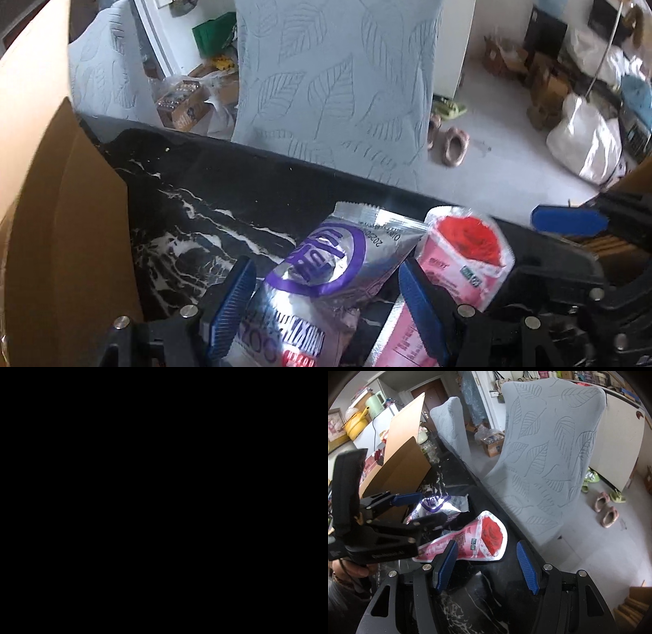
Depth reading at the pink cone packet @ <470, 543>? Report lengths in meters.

0.156 m

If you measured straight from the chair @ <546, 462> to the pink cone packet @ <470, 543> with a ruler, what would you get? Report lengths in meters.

0.377 m

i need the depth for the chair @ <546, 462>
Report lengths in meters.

0.375 m

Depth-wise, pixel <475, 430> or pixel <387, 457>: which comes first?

Pixel <387, 457>

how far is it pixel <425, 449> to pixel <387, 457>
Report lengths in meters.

0.213 m

